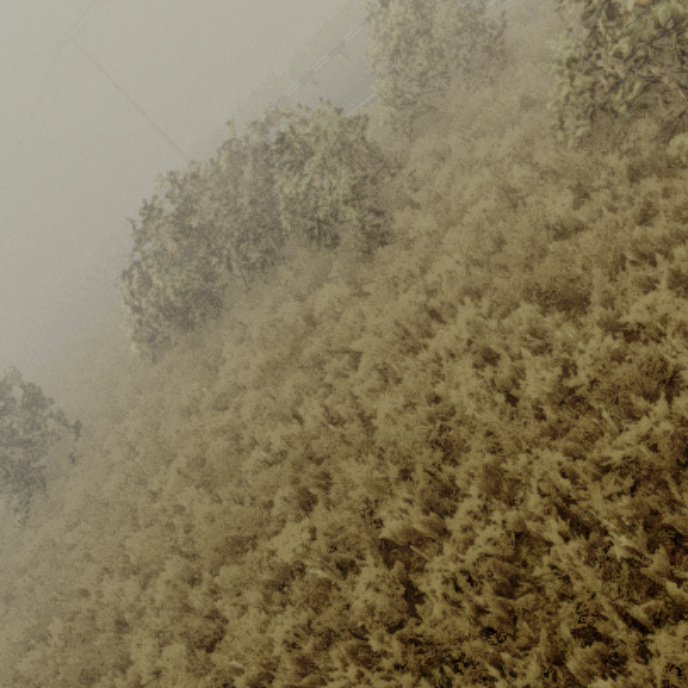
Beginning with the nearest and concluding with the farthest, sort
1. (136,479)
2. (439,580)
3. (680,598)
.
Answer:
(680,598) < (439,580) < (136,479)

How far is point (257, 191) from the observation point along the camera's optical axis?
13229mm

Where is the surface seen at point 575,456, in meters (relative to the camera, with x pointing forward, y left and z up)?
(5.37, -2.13, -1.03)

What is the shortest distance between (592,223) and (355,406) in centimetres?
372

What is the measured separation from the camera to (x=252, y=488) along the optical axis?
27.2ft

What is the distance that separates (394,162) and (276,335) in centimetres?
506

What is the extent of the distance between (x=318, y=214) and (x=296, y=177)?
31.8 inches

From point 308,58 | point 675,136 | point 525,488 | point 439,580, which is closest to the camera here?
point 439,580

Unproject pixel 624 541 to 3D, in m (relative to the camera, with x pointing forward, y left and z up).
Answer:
(4.29, -2.03, -1.43)

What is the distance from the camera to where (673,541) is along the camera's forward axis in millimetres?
4441

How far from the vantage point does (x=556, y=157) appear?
7550mm

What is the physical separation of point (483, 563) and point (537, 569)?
0.61 metres

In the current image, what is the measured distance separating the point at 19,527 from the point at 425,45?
1633cm

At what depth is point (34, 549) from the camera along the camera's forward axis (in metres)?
12.7

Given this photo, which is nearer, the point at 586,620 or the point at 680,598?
the point at 680,598

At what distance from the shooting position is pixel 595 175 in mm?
6903

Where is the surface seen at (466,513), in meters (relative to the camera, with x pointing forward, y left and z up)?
(5.29, -1.11, -1.57)

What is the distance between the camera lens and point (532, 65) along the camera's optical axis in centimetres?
1104

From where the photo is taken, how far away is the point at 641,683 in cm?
375

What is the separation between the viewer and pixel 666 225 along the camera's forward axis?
6003mm

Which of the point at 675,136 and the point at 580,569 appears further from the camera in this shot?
the point at 675,136

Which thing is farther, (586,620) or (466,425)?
(466,425)
